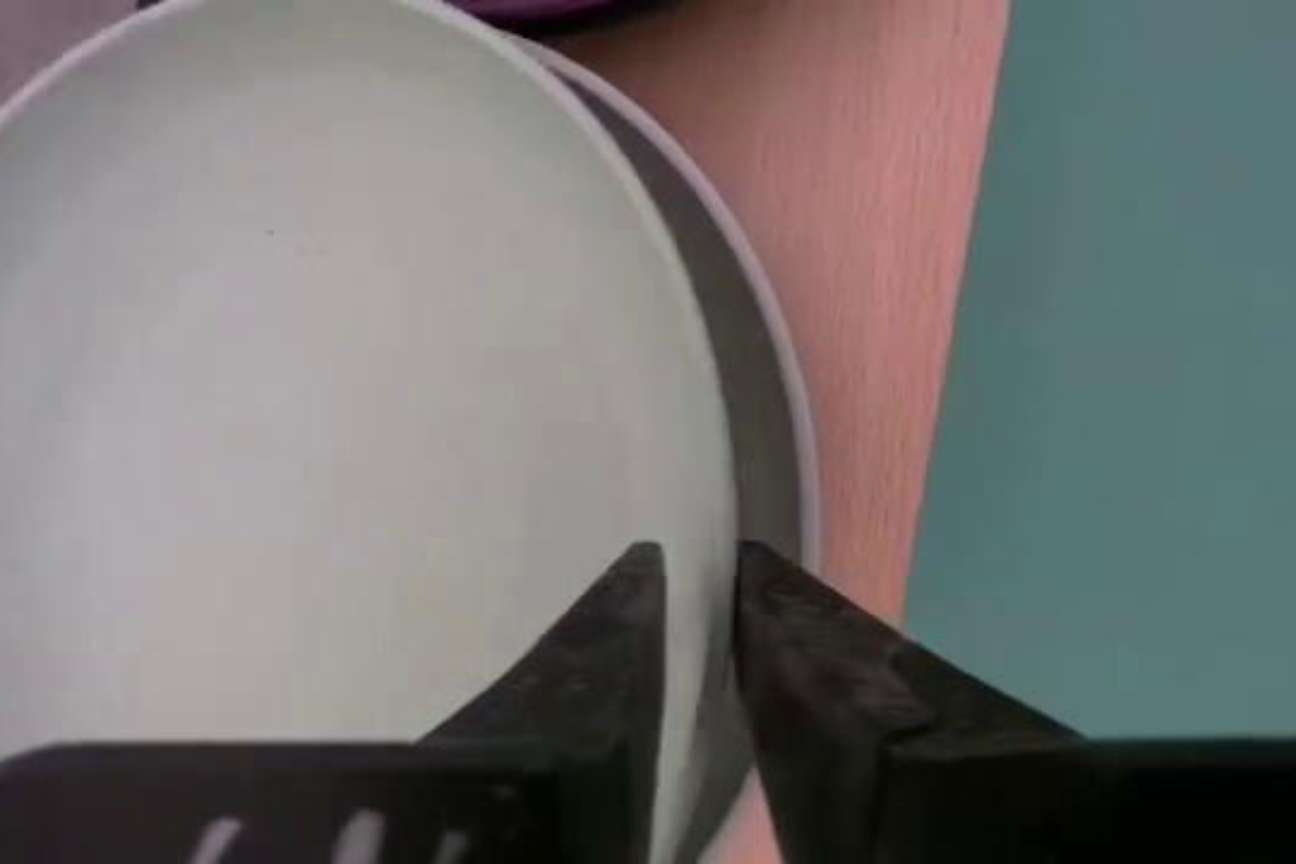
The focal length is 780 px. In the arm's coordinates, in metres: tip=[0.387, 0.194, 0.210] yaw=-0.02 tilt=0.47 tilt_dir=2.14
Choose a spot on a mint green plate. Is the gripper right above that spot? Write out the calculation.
Mint green plate: pixel (282, 411)
Going straight down, the gripper lands at: (815, 505)
Error right in the image ≈ -0.104 m
Error up in the image ≈ 0.028 m
Image right, in the arm's axes = (cos(yaw), sin(yaw)) = (cos(-0.02), sin(-0.02)) = (1.000, -0.020)
Image up, in the arm's axes = (-sin(yaw), cos(yaw)) = (0.020, 1.000)
Move = error right × image right + error up × image up = -0.104 × (1.000, -0.020) + 0.028 × (0.020, 1.000) = (-0.103, 0.030) m
New position = tip + move = (0.387, 0.194) + (-0.103, 0.030) = (0.284, 0.224) m
Length of the move = √((-0.103)² + 0.030²) = 0.107 m
Lined up (within 0.02 m)? 0.107 ≥ 0.02, so no
